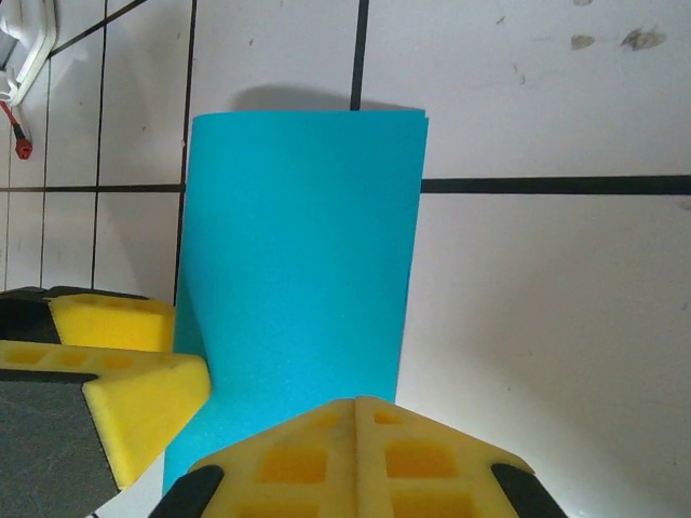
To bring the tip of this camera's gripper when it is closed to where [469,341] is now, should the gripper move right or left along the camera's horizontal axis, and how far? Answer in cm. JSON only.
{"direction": "right", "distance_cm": 3.0}

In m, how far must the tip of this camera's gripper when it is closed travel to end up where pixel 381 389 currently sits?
0.033

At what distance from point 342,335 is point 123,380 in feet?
0.207

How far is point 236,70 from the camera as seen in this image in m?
0.172

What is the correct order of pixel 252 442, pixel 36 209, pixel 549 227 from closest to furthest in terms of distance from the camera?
pixel 252 442, pixel 549 227, pixel 36 209

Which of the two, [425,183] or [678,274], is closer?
[678,274]

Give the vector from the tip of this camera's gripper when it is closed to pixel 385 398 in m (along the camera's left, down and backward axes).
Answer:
(-0.010, 0.005, -0.031)

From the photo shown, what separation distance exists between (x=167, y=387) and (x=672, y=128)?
144 millimetres

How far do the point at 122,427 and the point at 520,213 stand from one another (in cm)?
12.0

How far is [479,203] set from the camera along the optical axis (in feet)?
0.355

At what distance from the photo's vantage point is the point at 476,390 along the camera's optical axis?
0.109 metres

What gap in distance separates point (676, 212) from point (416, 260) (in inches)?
2.33

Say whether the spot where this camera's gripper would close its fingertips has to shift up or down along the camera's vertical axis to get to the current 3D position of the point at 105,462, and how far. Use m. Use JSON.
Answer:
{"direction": "down", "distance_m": 0.021}

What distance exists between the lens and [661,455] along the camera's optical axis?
0.084 meters

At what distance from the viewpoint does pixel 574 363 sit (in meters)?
0.094

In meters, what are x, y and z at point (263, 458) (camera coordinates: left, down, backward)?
(0.013, 0.031, -0.068)

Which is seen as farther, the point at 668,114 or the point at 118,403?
the point at 118,403

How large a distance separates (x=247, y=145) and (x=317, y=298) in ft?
0.180

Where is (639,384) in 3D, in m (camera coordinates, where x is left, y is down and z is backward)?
(-0.061, 0.025, -0.087)

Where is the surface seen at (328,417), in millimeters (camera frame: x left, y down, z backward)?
(3, 29, -80)

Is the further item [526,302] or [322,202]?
[322,202]

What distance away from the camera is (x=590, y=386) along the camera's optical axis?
3.64 inches

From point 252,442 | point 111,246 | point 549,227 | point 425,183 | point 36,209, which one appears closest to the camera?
point 252,442

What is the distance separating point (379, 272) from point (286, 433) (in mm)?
60

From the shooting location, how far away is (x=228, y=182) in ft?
0.463

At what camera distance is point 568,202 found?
95mm

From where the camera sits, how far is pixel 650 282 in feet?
0.281
